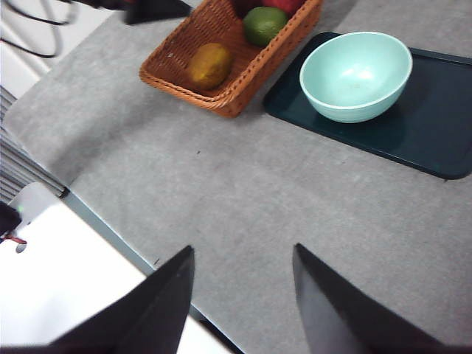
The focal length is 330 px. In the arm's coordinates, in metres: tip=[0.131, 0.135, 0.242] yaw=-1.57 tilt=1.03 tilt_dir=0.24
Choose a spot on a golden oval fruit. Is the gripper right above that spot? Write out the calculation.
Golden oval fruit: at (208, 64)
Where the gripper would land: (331, 348)
Error right in the image ≈ -0.114 m
Error up in the image ≈ 0.362 m
Image right, in the arm's axes = (cos(yaw), sin(yaw)) = (cos(-1.57), sin(-1.57)) = (0.001, -1.000)
Image up, in the arm's axes = (-sin(yaw), cos(yaw)) = (1.000, 0.001)
Move = error right × image right + error up × image up = -0.114 × (0.001, -1.000) + 0.362 × (1.000, 0.001) = (0.362, 0.114) m
New position = tip + move = (0.131, 0.135) + (0.362, 0.114) = (0.493, 0.249) m
Distance to move = √(0.362² + 0.114²) = 0.380 m
Lined up (within 0.02 m)? 0.380 ≥ 0.02, so no
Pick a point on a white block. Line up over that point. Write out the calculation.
White block: at (66, 280)
Where the gripper would land: (331, 348)
Error right in the image ≈ -0.318 m
Error up in the image ≈ 0.088 m
Image right, in the arm's axes = (cos(yaw), sin(yaw)) = (cos(-1.57), sin(-1.57)) = (0.001, -1.000)
Image up, in the arm's axes = (-sin(yaw), cos(yaw)) = (1.000, 0.001)
Move = error right × image right + error up × image up = -0.318 × (0.001, -1.000) + 0.088 × (1.000, 0.001) = (0.088, 0.318) m
New position = tip + move = (0.131, 0.135) + (0.088, 0.318) = (0.219, 0.453) m
Distance to move = √(0.088² + 0.318²) = 0.330 m
Lined up before moving (within 0.02 m)? 0.330 ≥ 0.02, so no
